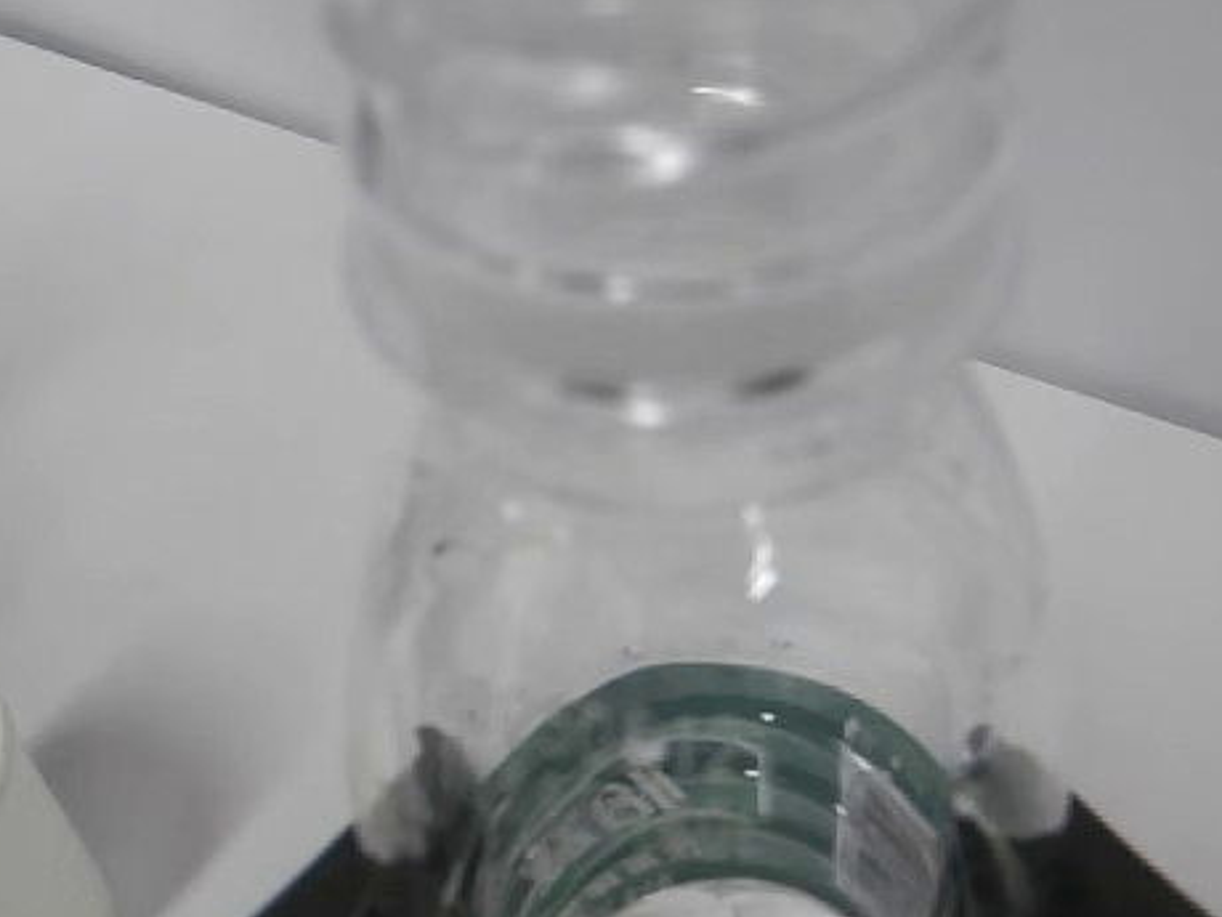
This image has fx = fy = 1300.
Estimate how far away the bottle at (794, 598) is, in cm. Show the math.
True size ≈ 20.7 cm
Edge pixels: (368, 611), (1042, 592)
Size in pixels = √((1042 - 368)² + (611 - 592)²) = 674 px
Distance = focal length · true size / size in pixels = 1300 · 20.7 / 674 = 39.9 cm
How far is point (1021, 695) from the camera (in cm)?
37.7
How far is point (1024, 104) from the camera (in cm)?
39.7
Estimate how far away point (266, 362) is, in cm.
47.8
